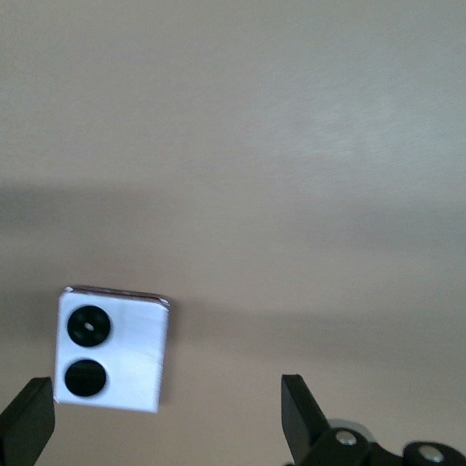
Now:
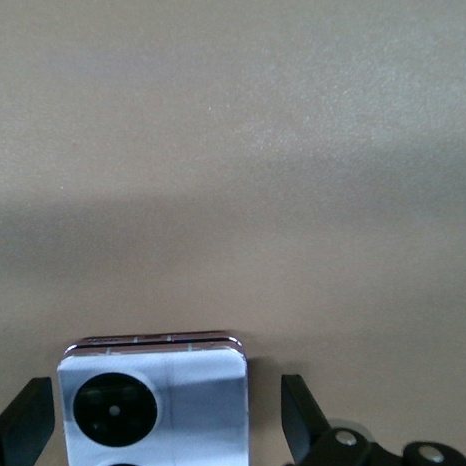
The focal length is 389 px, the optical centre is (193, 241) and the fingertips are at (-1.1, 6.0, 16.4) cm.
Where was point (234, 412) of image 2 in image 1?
[156, 339]
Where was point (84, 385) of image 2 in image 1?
[73, 310]
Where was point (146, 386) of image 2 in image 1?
[108, 316]
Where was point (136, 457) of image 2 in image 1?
[96, 355]
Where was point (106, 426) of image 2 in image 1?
[82, 334]
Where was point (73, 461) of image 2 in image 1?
[60, 353]
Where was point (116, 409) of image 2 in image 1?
[89, 325]
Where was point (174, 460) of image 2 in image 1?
[117, 361]
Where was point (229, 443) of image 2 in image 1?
[149, 356]
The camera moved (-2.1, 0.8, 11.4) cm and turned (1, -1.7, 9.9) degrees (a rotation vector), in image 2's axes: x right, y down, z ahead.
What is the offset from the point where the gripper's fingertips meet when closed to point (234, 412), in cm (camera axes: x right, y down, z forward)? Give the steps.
In image 1: (156, 339)
Lens distortion: small
With the camera's turn undone = (156, 339) rotated by (-1, 1.7, -9.9) degrees = (185, 350)
Shift in y = 350 − 412 = -62 px
Pixels from centre = 350 − 241 = 109 px
Depth = (focal length × move down − pixels from centre × move ahead) / shift = (389 × 0.8 − 109 × 11.4) / (-62) = (311.2 − 1242.6) / (-62) = -931.4 / (-62) = 15.0 cm
Right of the camera = (x − centre x) × depth / focal length = (234 − 193) × 15.0 / 389 = 1.6 cm
Down from the camera = (y − centre y) × depth / focal length = (412 − 241) × 15.0 / 389 = 6.6 cm
From the fingertips = (right, down, depth) − fingertips = (1.6, 6.6, 15.0) − (-1.1, 6.0, 16.4) = (2.7, 0.6, -1.4) cm
If I closed now, would that point be between the fingertips? maybe
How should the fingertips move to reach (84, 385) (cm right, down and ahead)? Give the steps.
In image 1: (73, 310)
Lens distortion: small
With the camera's turn undone = (73, 310) rotated by (-1, 1.7, -9.9) degrees = (99, 335)
Shift in y = 335 − 385 = -50 px
Pixels from centre = 335 − 241 = 94 px
Depth = (focal length × move down − pixels from centre × move ahead) / shift = (389 × 0.8 − 94 × 11.4) / (-50) = (311.2 − 1071.6) / (-50) = -760.4 / (-50) = 15.2 cm
Right of the camera = (x − centre x) × depth / focal length = (84 − 193) × 15.2 / 389 = -4.3 cm
Down from the camera = (y − centre y) × depth / focal length = (385 − 241) × 15.2 / 389 = 5.6 cm
From the fingertips = (right, down, depth) − fingertips = (-4.3, 5.6, 15.2) − (-1.1, 6.0, 16.4) = (-3.2, -0.4, -1.2) cm
If I closed now, would that point be between the fingertips? maybe
